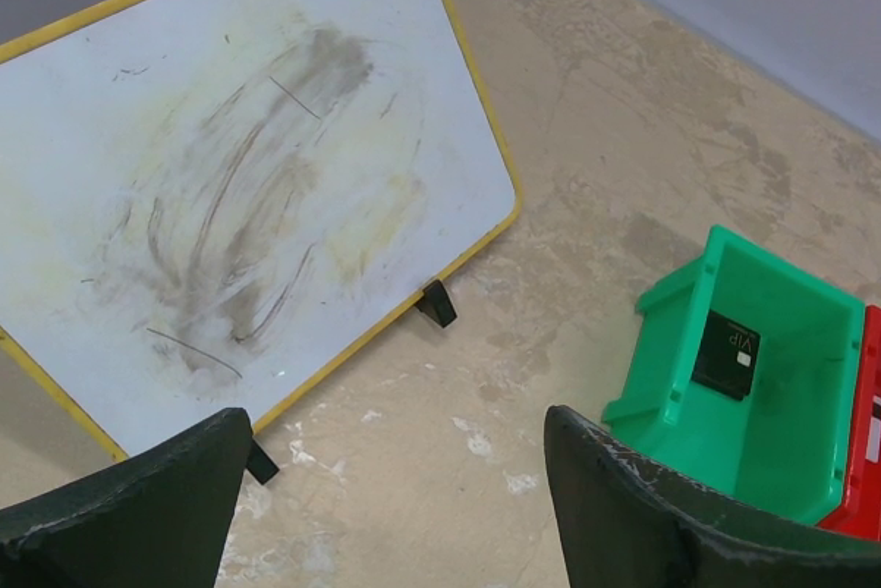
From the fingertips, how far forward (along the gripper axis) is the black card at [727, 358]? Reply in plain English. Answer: To be level with the black card at [727, 358], the gripper must still advance 18.4 centimeters.
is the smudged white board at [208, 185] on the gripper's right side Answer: No
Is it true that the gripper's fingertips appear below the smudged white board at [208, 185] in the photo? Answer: Yes.
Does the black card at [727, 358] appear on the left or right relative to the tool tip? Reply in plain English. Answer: Horizontally, the black card at [727, 358] is offset from the gripper to the right.
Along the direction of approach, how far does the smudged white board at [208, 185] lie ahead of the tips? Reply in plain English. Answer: The approach depth from the fingertips to the smudged white board at [208, 185] is about 16.0 centimeters.
